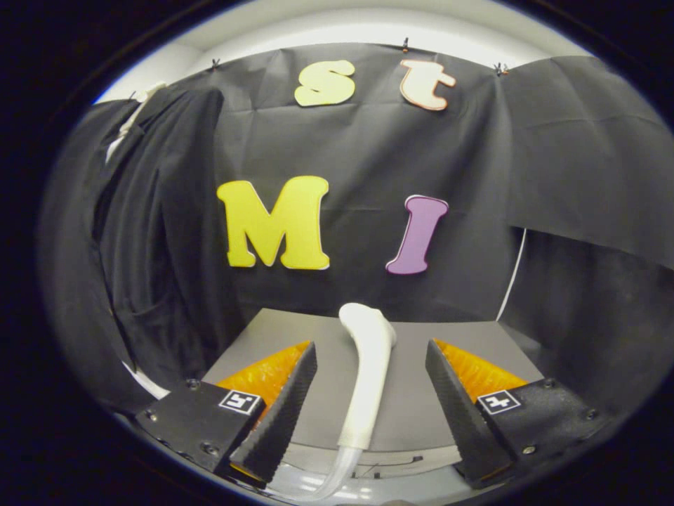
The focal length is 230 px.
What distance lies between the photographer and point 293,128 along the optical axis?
542mm

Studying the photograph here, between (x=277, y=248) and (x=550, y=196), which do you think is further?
(x=277, y=248)

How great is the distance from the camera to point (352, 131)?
0.521 m

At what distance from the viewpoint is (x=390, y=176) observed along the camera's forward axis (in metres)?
0.551

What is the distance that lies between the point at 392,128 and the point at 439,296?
584 mm

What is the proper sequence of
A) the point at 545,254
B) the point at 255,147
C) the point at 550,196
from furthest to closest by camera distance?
the point at 255,147 → the point at 545,254 → the point at 550,196

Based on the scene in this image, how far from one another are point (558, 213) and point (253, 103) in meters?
0.935

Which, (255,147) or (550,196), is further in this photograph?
(255,147)

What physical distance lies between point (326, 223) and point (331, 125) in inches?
12.55

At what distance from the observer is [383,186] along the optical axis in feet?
1.841

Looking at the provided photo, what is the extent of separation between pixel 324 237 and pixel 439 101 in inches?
22.57

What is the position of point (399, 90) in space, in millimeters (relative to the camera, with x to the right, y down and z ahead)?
(145, -532, 456)

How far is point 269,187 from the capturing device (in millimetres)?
591

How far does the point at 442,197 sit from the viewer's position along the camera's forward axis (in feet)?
1.836

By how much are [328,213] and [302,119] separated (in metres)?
0.332

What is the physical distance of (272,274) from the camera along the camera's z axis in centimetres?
66.7

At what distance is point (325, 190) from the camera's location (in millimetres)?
577

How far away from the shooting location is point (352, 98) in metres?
0.491

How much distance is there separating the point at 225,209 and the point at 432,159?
61.9 centimetres

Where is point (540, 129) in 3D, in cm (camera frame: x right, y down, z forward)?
(51.8, -39.6, 31.3)

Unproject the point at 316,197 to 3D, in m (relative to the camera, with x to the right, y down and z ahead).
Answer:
(-0.056, -0.167, 0.585)

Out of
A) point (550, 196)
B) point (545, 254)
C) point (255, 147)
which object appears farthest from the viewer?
point (255, 147)

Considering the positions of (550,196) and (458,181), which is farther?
(458,181)
